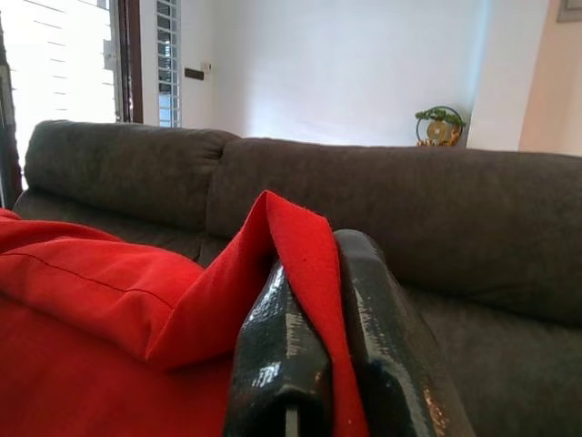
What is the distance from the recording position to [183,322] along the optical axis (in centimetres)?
8.6

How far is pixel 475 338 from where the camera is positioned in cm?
49.2

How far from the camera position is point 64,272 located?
121mm

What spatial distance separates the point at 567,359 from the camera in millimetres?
454

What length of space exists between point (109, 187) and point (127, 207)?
0.212 ft

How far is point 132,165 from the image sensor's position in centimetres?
82.0

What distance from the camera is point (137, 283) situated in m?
0.110

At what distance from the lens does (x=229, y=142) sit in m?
0.778

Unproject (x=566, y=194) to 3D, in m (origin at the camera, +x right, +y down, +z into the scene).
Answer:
(0.343, -0.023, 0.457)

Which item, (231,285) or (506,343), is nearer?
(231,285)

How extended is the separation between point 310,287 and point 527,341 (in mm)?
530

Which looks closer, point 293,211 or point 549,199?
point 293,211

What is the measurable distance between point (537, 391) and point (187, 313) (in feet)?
1.734

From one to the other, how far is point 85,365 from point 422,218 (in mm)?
479

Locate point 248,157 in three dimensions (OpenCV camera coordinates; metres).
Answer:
(-0.079, -0.102, 0.692)

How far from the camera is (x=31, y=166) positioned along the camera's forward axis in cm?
98.0

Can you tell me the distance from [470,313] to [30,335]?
0.521 m

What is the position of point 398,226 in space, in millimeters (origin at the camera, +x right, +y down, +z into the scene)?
(155, 19, 531)

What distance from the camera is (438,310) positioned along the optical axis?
523mm

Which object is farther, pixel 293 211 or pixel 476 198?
pixel 476 198

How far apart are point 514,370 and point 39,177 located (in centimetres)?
110.3
